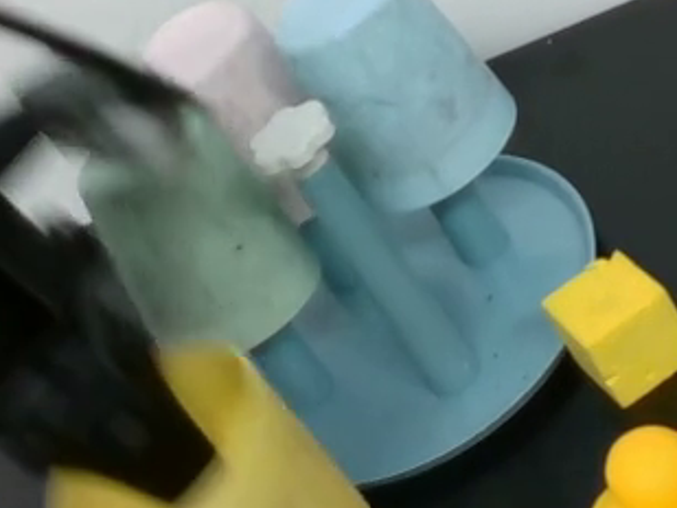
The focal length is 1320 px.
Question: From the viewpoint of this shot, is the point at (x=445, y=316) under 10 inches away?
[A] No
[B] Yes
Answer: A

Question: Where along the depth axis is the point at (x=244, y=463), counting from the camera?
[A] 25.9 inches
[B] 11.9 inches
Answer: B

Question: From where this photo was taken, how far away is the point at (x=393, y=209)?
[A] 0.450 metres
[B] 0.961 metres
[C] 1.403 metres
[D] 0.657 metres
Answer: A

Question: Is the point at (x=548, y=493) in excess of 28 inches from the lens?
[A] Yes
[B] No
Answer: B

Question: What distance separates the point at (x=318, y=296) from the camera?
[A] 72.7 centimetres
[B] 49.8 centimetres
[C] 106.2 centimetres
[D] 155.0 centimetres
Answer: B

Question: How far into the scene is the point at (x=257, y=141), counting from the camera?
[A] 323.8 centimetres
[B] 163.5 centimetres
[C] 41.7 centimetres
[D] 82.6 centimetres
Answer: C

